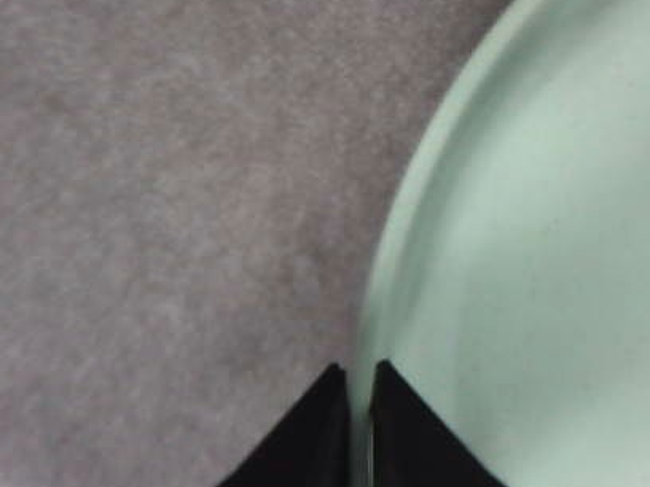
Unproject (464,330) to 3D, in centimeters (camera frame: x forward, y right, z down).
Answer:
(15.0, 2.9, 1.8)

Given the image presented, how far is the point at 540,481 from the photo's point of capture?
0.157m

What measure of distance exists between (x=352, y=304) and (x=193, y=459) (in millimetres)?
55

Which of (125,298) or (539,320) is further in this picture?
(125,298)

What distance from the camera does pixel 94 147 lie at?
171mm

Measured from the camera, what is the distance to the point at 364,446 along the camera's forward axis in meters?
0.116

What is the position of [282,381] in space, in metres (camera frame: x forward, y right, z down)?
(0.178, -0.010, 0.034)

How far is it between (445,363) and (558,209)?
4.1 centimetres

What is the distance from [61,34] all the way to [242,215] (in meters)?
0.059

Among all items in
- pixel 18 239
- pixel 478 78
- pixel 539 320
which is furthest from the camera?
pixel 18 239

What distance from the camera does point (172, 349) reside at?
177 mm

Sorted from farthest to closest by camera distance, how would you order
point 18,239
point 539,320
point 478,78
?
1. point 18,239
2. point 539,320
3. point 478,78

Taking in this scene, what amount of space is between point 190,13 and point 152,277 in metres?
0.063

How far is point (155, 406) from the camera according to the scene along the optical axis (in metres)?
0.180

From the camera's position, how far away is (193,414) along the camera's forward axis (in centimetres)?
18.0

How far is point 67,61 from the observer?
0.553ft

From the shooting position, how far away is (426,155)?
0.441ft

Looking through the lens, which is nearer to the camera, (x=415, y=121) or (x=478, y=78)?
(x=478, y=78)

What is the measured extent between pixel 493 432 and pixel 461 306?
1.12 inches

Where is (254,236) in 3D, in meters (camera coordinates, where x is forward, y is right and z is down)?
(0.172, -0.017, -0.002)

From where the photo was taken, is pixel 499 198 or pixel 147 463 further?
pixel 147 463

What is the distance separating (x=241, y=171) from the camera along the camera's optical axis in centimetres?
17.0
